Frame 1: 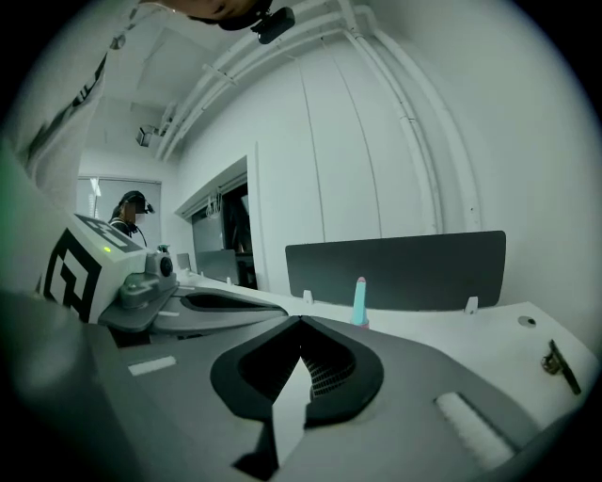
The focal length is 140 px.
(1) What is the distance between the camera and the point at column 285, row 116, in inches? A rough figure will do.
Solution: about 36 inches
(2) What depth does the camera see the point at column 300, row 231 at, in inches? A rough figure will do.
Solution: about 35 inches
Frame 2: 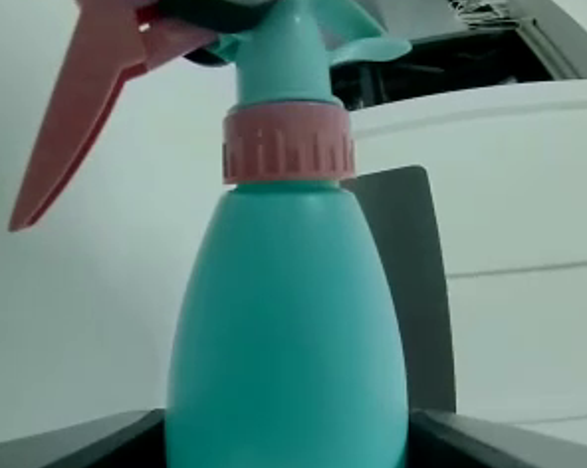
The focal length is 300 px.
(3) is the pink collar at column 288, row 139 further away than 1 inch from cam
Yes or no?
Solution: yes
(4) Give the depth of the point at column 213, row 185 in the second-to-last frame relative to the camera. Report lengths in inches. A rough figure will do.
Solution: about 61 inches
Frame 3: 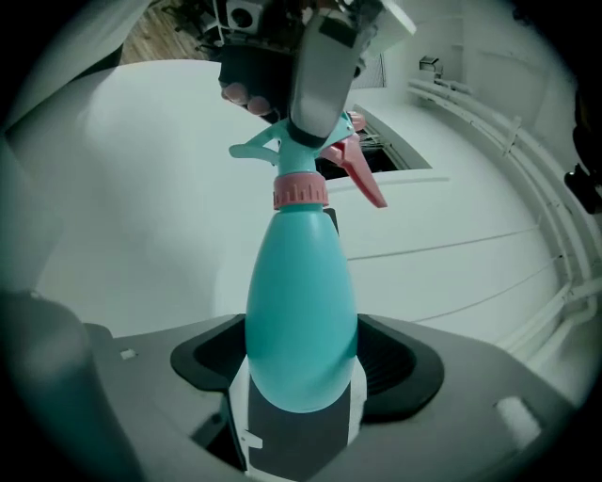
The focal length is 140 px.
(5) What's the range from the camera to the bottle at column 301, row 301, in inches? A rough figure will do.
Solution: about 3 inches
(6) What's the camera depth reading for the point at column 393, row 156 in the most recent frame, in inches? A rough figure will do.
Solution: about 48 inches
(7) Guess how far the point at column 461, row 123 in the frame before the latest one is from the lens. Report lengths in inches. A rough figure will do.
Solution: about 31 inches
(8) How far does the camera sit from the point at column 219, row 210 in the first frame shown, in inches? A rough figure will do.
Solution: about 69 inches
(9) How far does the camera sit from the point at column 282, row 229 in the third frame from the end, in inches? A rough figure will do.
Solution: about 38 inches
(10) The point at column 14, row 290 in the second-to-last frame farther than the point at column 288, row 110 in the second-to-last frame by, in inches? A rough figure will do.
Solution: about 3 inches
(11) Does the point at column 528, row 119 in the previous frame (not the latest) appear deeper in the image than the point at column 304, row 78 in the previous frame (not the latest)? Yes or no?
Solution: yes
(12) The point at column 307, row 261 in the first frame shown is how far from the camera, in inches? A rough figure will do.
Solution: about 23 inches
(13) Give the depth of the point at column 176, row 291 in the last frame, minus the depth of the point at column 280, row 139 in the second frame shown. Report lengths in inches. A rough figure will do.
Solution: 4 inches
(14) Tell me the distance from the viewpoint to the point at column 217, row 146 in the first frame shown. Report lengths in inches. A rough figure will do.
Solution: about 55 inches
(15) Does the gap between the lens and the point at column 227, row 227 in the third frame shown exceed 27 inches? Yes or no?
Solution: no
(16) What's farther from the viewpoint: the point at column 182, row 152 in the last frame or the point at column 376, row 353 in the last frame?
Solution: the point at column 182, row 152 in the last frame
